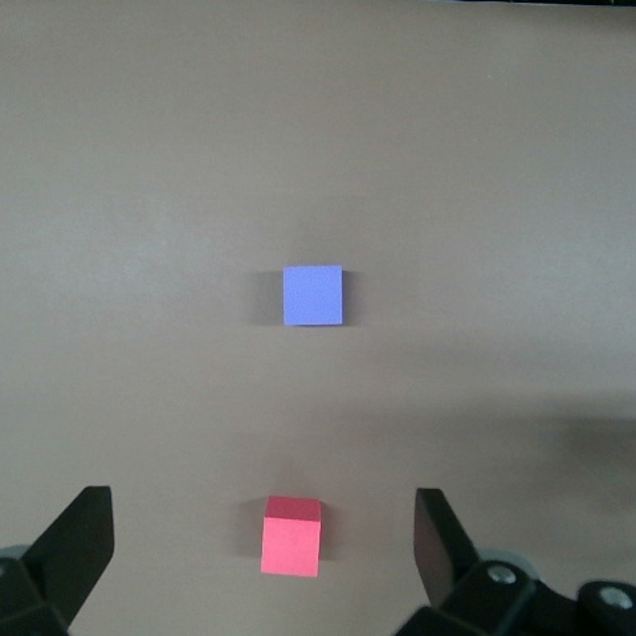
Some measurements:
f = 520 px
Operator: Does the pinkish-red cube located at <292, 535> surpass 40 mm in width? Yes or no?
Robot: yes
Operator: Distance, the purple cube located at <313, 293> to the pinkish-red cube located at <292, 535>? Measure in millimetres.
Robot: 258
